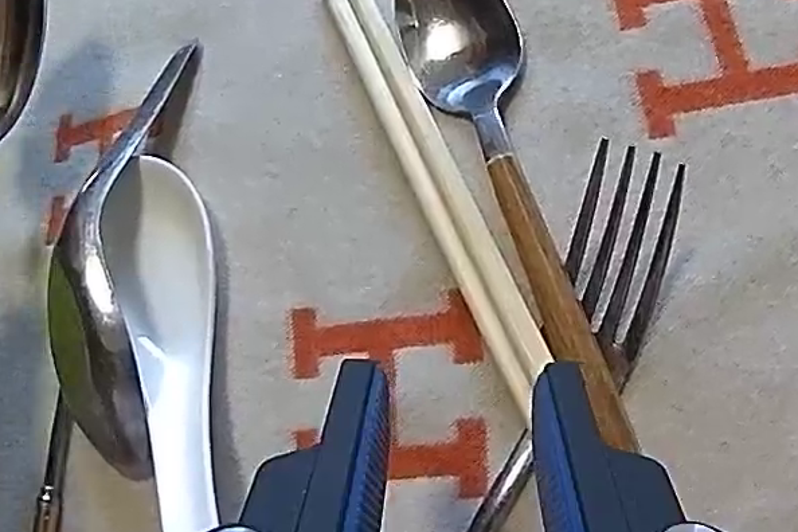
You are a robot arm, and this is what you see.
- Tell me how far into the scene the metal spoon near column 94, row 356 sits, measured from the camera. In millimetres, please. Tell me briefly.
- I'd estimate 179 mm.
